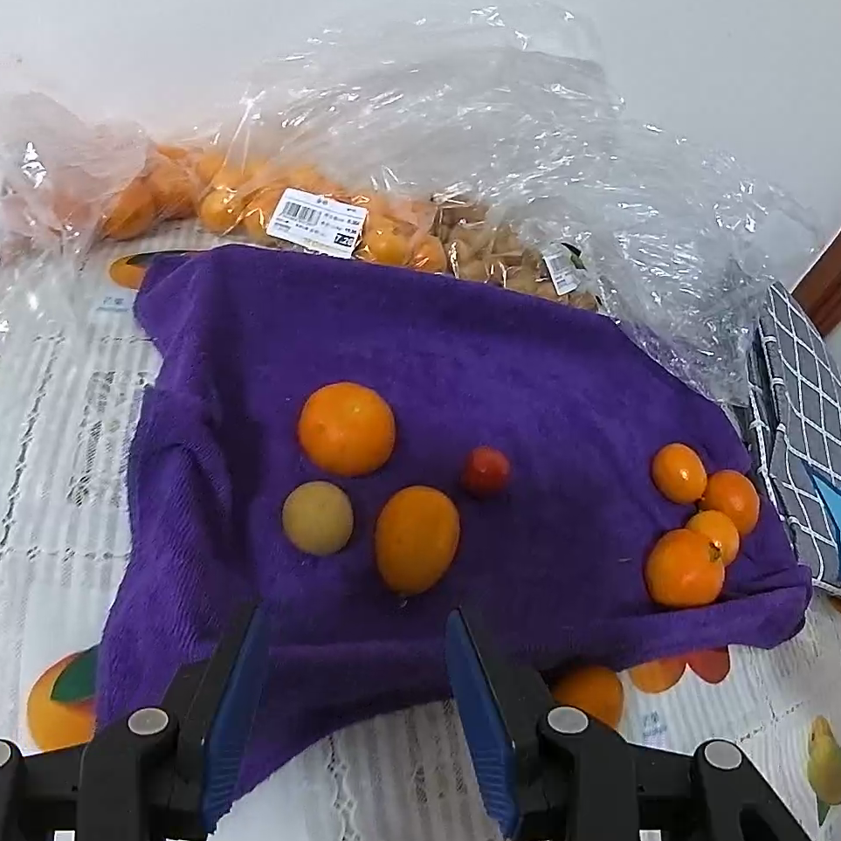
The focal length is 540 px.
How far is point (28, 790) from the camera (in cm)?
6.0
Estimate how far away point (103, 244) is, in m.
0.287
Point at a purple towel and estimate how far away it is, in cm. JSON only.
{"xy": [251, 331], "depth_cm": 25.7}
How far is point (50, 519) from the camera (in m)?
0.187
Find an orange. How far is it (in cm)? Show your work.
Location: (348, 422)
Opposite edges: (298, 429), (395, 429)
Size in pixels = 395 - 298 = 97 px
Real size ≈ 4.0 cm
Distance from the camera = focal length · real size / size in pixels = 540 · 4.0 / 97 = 22.3 cm
